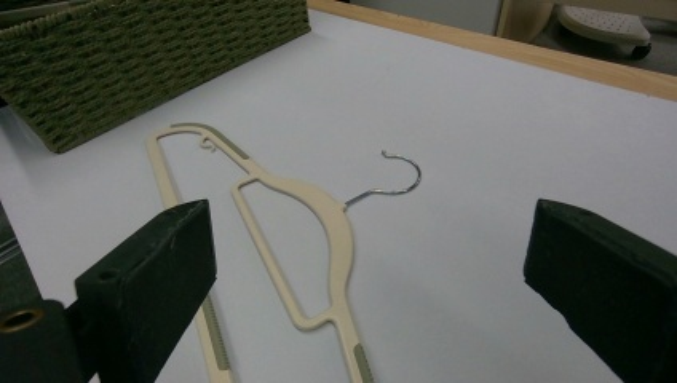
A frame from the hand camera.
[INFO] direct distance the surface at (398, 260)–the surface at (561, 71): 348 mm.
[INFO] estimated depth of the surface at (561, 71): 418 mm.
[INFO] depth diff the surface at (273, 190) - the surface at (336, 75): -128 mm.
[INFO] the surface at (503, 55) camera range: 459 mm.
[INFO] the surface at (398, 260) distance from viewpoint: 242 mm.
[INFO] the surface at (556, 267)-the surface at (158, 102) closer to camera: The surface at (556, 267).
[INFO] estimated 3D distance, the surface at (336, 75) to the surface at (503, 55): 228 mm.
